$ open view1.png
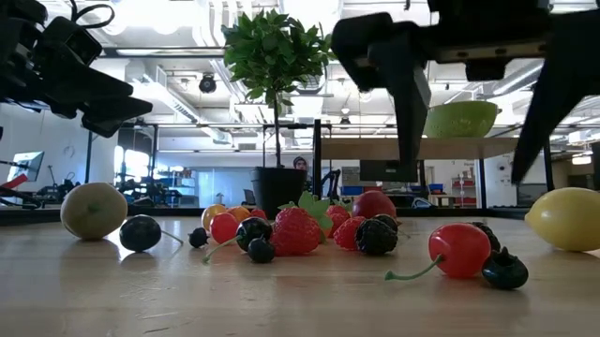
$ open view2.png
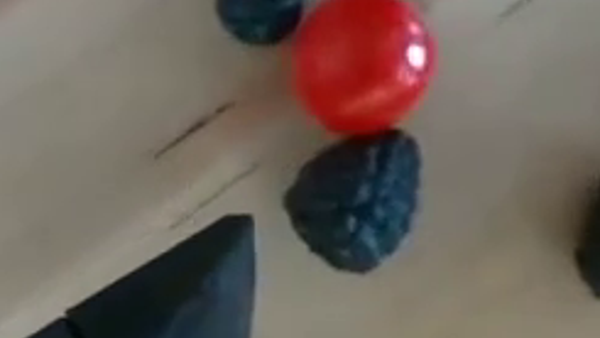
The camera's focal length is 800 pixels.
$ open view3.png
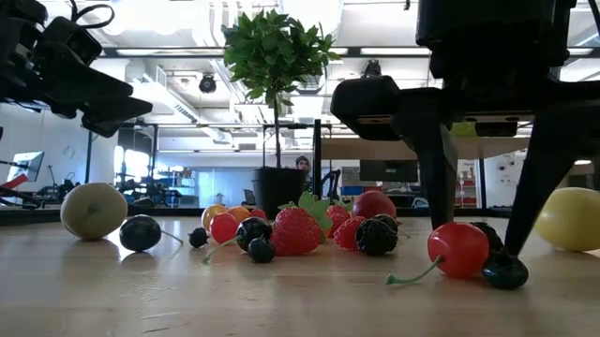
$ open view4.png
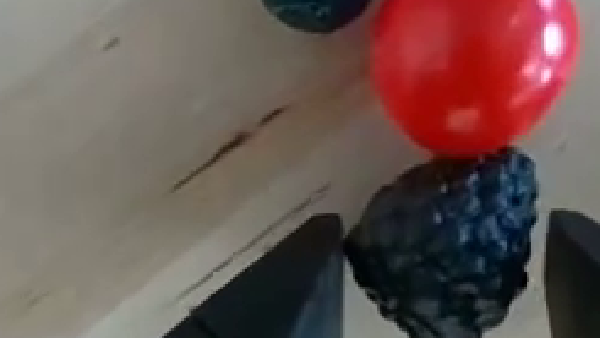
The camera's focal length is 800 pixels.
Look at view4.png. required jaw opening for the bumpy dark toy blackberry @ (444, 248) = 1.1 inches
